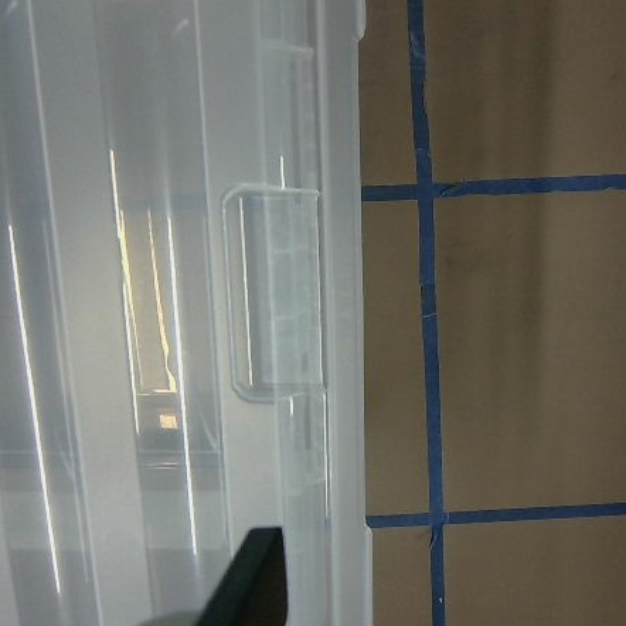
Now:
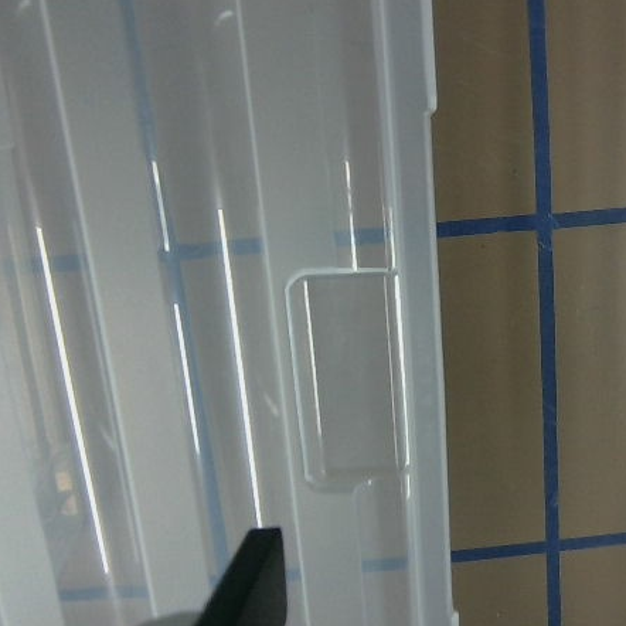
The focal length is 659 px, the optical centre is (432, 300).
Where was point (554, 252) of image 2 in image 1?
out of view
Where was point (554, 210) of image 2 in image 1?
out of view
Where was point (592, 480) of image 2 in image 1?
out of view
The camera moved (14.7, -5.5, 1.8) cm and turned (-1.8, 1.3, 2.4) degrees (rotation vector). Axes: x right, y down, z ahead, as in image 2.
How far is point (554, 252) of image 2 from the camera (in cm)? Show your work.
Same point in image 1: out of view, so can't triangulate
Depth by eye ~ 42.7 cm
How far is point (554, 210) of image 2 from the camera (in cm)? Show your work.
Same point in image 1: out of view, so can't triangulate
Depth by eye ~ 42.0 cm
